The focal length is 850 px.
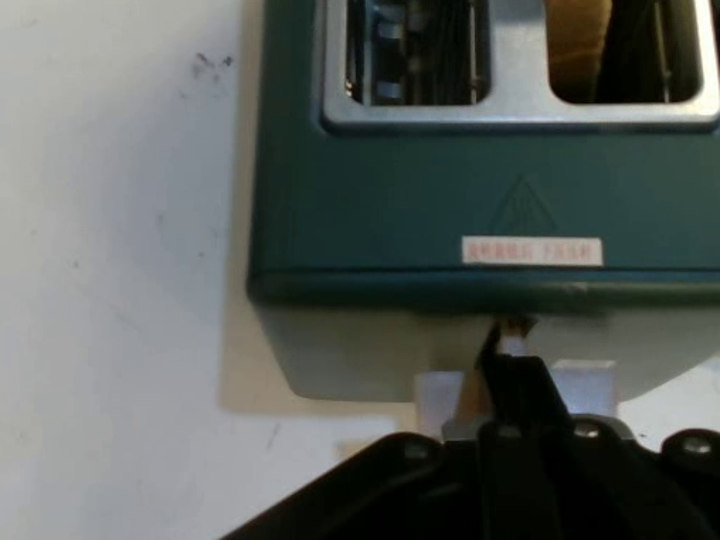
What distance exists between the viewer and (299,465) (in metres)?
0.336

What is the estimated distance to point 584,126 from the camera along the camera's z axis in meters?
0.198

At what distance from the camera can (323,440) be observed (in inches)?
13.34

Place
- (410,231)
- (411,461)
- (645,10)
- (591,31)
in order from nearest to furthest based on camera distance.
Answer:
(411,461) < (410,231) < (591,31) < (645,10)

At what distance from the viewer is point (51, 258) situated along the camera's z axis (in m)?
0.364

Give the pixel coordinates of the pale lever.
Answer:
(441, 397)

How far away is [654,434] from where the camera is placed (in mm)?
335

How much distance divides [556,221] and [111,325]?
0.221 meters

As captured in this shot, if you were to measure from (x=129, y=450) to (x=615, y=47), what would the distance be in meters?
0.232

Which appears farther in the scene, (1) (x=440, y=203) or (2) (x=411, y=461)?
(1) (x=440, y=203)

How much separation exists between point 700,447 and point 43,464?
273 millimetres

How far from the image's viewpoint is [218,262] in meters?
0.362

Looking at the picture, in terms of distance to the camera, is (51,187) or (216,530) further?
(51,187)

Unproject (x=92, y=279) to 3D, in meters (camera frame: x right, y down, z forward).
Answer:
(-0.112, 0.004, 0.361)

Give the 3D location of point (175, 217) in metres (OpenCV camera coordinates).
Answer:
(-0.079, -0.023, 0.368)

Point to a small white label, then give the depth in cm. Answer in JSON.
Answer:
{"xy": [533, 251], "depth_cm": 19.1}

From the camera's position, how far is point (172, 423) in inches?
13.48

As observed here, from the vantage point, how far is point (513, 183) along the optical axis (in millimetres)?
195

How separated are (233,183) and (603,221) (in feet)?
0.698
